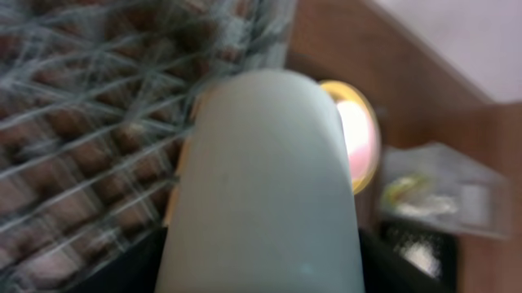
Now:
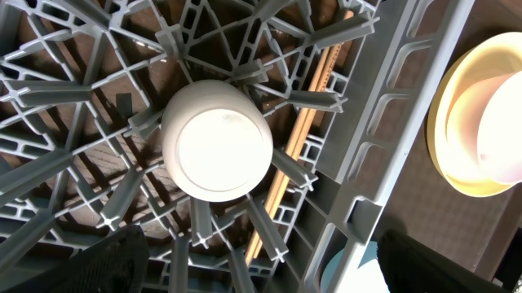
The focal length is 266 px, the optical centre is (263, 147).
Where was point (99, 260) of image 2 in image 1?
on the gripper
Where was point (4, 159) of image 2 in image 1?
out of view
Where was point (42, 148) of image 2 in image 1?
out of view
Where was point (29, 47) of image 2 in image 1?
out of view
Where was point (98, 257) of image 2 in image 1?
on the gripper
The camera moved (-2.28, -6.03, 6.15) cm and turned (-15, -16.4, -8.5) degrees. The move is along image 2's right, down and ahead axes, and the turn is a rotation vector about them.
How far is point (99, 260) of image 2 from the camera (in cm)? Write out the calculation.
Match in image 1: it moves with the camera, so can't triangulate
Depth by eye ≈ 7.0 cm
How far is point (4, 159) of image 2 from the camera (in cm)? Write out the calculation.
Match in image 1: out of view, so can't triangulate
Depth by eye ≈ 19.6 cm
